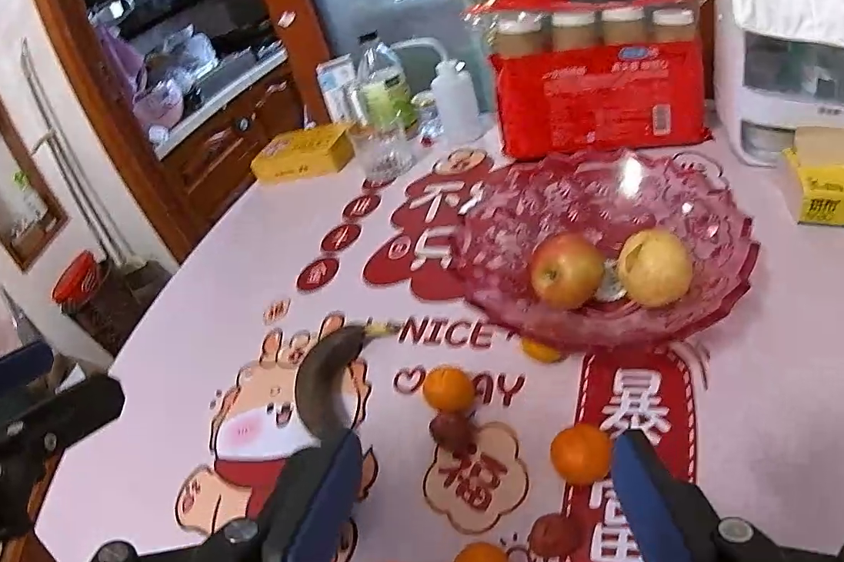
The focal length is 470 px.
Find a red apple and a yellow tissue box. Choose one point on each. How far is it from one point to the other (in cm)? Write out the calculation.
Red apple: at (567, 270), depth: about 38.5 cm
Yellow tissue box: at (842, 187), depth: about 39.6 cm
Offset across the image: about 34.2 cm
Depth offset = 39.6 - 38.5 = 1.1 cm
Straight-line distance = sqrt(offset across the image^2 + depth offset^2) = sqrt(34.2^2 + 1.1^2) = 34.2 cm
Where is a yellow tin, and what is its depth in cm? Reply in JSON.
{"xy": [302, 154], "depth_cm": 70.0}
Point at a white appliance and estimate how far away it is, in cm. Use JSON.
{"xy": [815, 53], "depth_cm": 38.7}
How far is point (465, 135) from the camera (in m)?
0.68
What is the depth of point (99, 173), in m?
1.07
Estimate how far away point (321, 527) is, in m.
0.08
